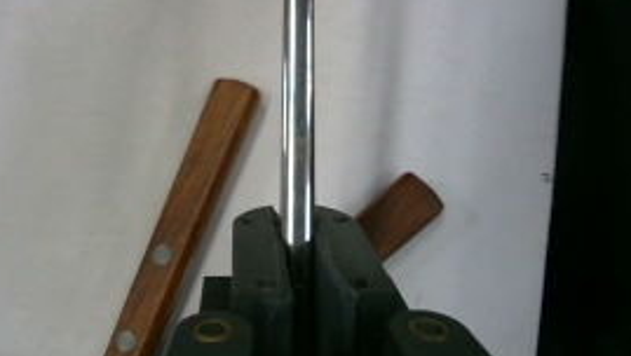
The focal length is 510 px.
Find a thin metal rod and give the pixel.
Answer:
[296, 73]

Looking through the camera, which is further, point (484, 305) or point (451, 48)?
point (451, 48)

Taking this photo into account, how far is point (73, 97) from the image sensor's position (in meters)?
0.173

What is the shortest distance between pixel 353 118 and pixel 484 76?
0.150 feet

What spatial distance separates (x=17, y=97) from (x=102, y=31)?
0.039 metres

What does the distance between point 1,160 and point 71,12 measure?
2.38 inches

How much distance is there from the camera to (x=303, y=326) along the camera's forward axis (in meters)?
0.089

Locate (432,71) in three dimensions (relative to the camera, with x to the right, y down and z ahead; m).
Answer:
(0.038, -0.035, 0.180)

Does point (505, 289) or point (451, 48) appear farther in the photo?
point (451, 48)

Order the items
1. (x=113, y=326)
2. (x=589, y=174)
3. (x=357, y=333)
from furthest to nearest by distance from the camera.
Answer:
(x=589, y=174) > (x=113, y=326) > (x=357, y=333)

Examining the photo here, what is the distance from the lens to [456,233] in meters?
0.165

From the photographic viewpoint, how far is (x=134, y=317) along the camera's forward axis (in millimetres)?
144

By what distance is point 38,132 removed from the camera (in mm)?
169

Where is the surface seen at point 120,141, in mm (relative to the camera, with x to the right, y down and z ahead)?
(-67, -13, 169)

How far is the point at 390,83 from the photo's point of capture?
0.585 ft

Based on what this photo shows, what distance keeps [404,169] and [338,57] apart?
45mm

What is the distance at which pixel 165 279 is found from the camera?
14.7 cm

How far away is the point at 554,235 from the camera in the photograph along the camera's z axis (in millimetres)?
168
